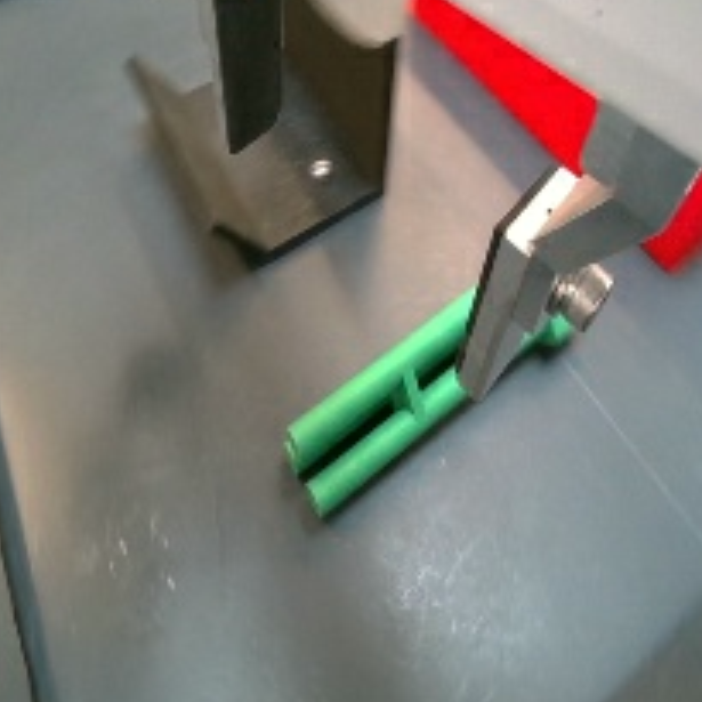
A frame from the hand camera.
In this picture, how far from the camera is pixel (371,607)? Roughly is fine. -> It's 0.21 meters away.
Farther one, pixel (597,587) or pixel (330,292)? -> Pixel (330,292) is further.
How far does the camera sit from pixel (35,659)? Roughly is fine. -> Its depth is about 0.20 meters.
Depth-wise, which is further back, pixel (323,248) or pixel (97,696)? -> Pixel (323,248) lies farther out.
